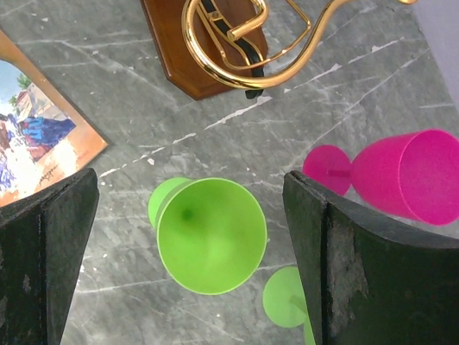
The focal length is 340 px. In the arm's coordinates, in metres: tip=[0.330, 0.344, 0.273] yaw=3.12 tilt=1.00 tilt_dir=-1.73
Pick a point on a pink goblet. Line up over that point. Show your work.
Pink goblet: pixel (412, 175)
Where the gripper would land: (154, 171)
Gap right in the picture ≈ 0.258 m
Gap up in the picture ≈ -0.003 m
Picture right, in the arm's axes = (cos(yaw), sin(yaw)) = (cos(3.12), sin(3.12)) = (-1.000, 0.022)
Picture up, in the arm's axes = (-sin(yaw), cos(yaw)) = (-0.022, -1.000)
Move = gap right × picture right + gap up × picture up = 0.258 × (-1.000, 0.022) + (-0.003) × (-0.022, -1.000) = (-0.258, 0.009) m
Target = tip + move = (0.330, 0.344) + (-0.258, 0.009) = (0.072, 0.353) m
Distance to move = √((-0.258)² + 0.009²) = 0.258 m
Lined up before moving (within 0.02 m)? 0.258 ≥ 0.02, so no
